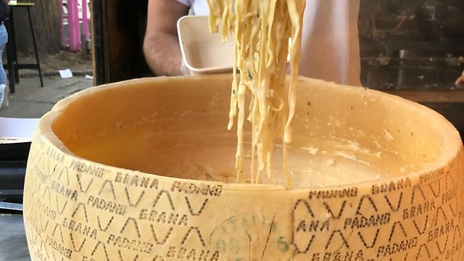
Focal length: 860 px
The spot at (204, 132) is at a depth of 39.5 in.
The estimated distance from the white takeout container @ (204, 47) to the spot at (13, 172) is 11.7 in.
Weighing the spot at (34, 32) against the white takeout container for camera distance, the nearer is the white takeout container.
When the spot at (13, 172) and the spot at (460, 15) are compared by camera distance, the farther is the spot at (460, 15).
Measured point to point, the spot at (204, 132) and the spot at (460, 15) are 28.5 in apart.
